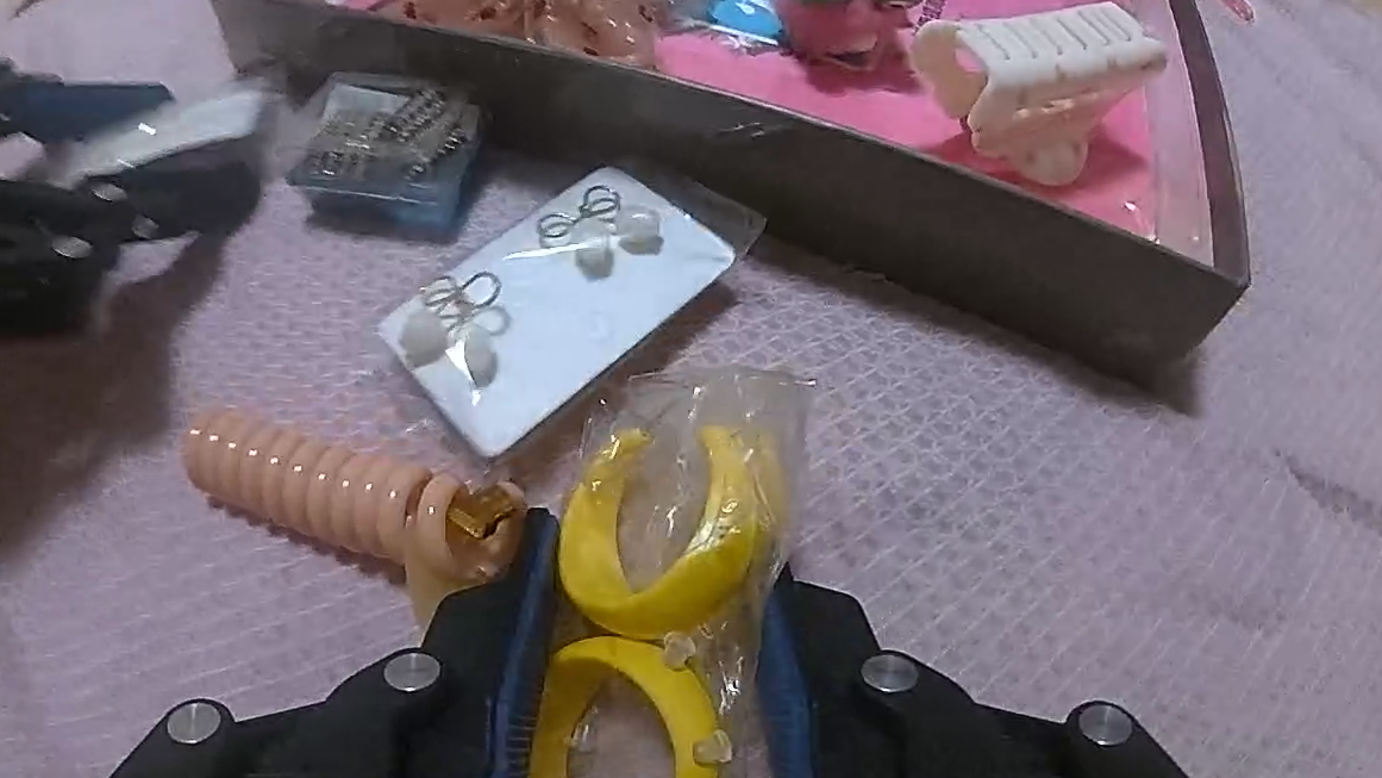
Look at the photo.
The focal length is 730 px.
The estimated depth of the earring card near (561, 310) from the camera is 13.4 cm.
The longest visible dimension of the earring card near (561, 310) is 6.2 cm.
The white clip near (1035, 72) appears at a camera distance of 14.6 cm.
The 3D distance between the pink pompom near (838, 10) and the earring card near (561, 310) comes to 11.9 cm.
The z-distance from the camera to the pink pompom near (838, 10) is 18.0 cm.
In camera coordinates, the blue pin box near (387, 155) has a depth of 15.8 cm.
